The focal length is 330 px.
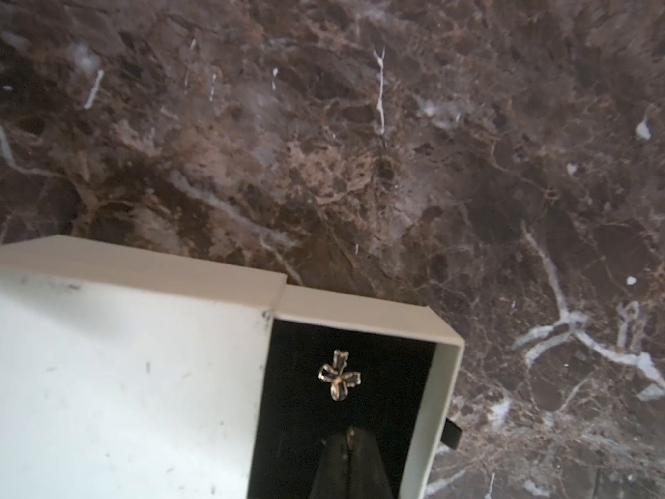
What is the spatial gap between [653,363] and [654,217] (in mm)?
64

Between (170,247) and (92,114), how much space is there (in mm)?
46

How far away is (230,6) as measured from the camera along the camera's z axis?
4.36 inches

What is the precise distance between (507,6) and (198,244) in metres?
0.13

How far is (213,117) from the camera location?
4.56 inches

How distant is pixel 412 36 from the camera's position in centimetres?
11.5

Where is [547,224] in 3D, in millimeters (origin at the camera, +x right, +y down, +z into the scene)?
(86, -9, 128)

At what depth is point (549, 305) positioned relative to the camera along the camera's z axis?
134 mm

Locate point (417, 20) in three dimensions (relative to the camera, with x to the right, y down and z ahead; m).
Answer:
(0.029, -0.072, 0.114)

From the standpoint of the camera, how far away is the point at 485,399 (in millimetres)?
140

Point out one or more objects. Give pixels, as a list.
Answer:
- open drawer [433,419]

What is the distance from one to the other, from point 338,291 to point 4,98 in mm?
123

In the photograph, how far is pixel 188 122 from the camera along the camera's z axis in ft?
0.38

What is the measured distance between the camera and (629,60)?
0.391 feet

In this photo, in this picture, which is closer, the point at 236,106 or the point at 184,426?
the point at 184,426

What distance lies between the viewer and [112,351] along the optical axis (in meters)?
0.09

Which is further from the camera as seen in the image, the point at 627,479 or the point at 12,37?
the point at 627,479

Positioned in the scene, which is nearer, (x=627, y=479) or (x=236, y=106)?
(x=236, y=106)
